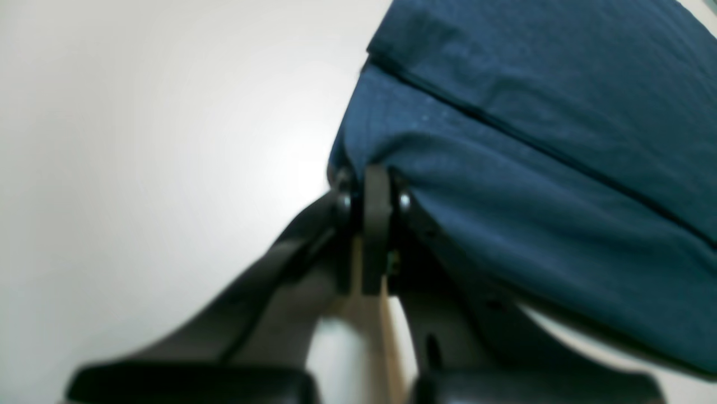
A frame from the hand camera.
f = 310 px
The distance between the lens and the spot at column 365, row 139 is 0.13m.
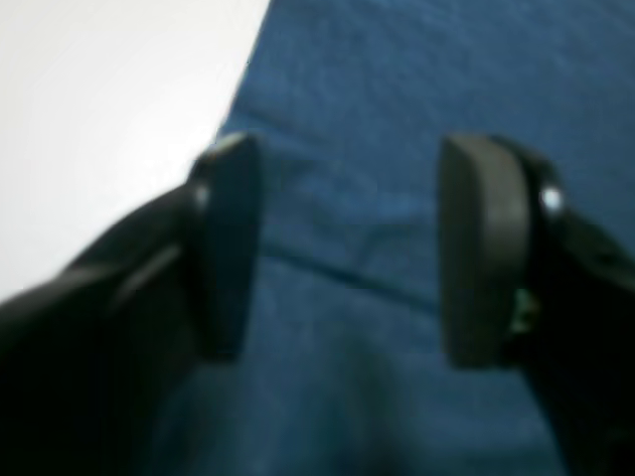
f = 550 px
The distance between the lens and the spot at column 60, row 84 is 0.21m.
